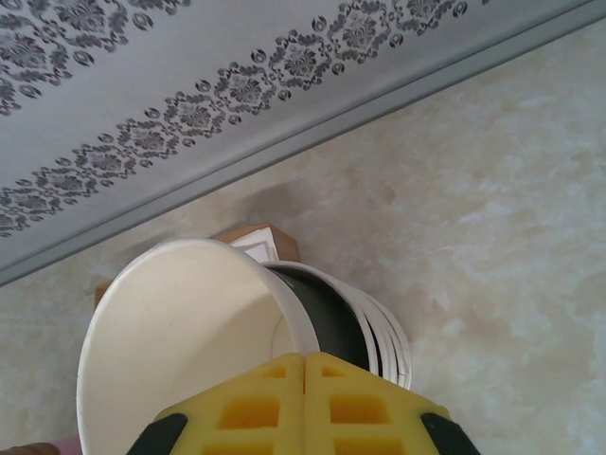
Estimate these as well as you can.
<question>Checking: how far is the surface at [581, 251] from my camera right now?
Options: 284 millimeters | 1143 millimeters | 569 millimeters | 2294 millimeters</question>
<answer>284 millimeters</answer>
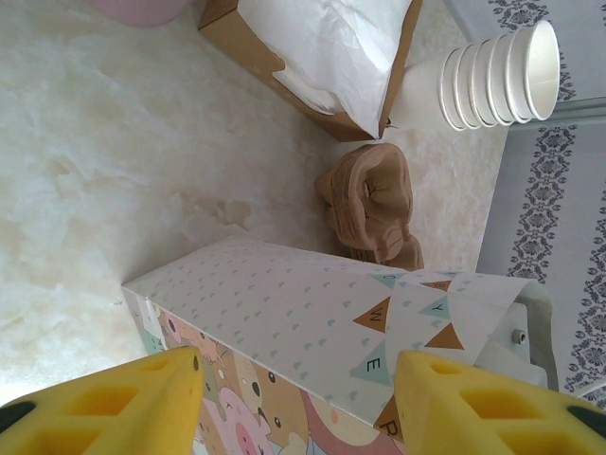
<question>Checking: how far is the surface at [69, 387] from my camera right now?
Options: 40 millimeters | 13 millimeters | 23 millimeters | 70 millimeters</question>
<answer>70 millimeters</answer>
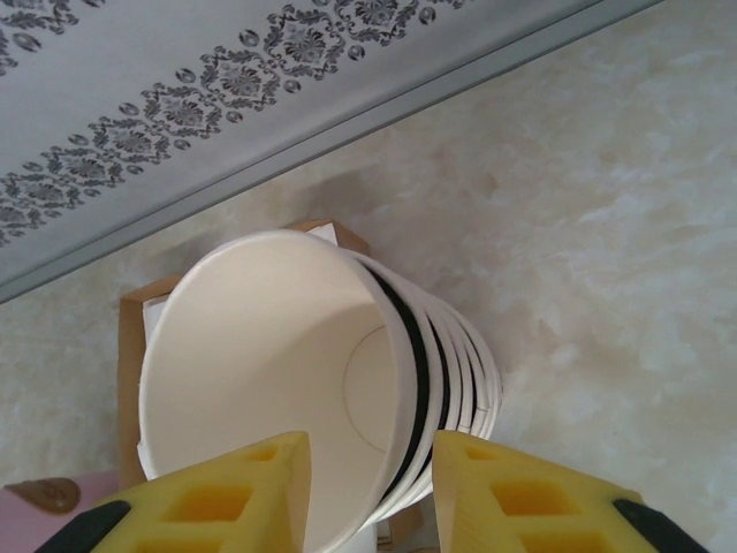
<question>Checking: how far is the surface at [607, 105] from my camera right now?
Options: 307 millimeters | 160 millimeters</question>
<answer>307 millimeters</answer>
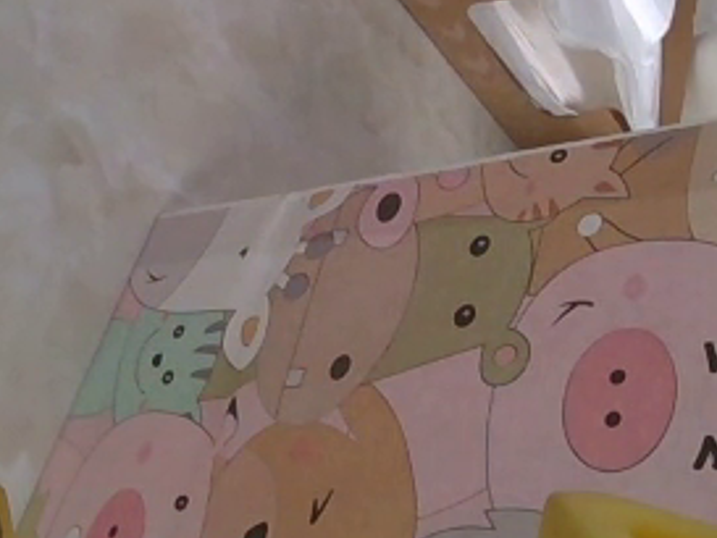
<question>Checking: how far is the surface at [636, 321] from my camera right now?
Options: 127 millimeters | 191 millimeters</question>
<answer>191 millimeters</answer>
